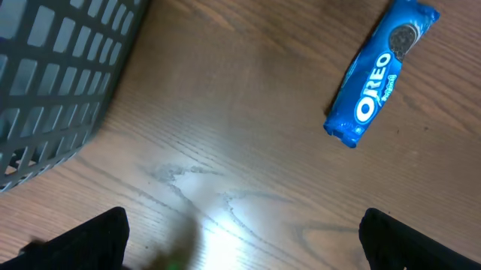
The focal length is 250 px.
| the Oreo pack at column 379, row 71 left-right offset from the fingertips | right: 16.5 centimeters |
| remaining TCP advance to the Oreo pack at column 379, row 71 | 22.3 centimeters |
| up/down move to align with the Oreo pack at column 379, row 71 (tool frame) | up: 1.4 centimeters |
